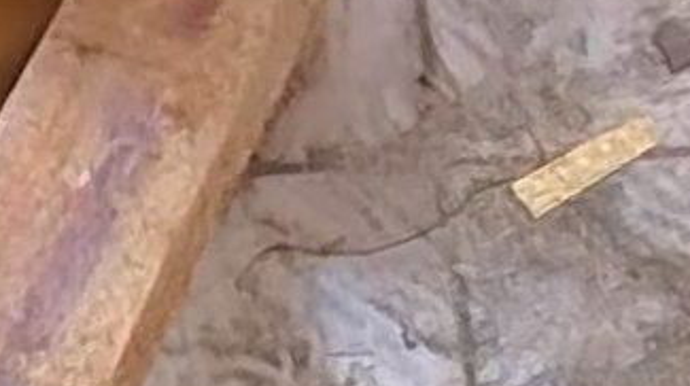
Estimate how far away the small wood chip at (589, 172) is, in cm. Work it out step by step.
Edges: (519, 202), (654, 125)
Actual size ≈ 5.5 cm
Apparent size = √((654 - 519)² + (202 - 125)²) = 155 px
Focal length ≈ 1310 px
Distance from the camera = focal length × actual size / apparent size = 1310 × 5.5 / 155 = 46.5 cm
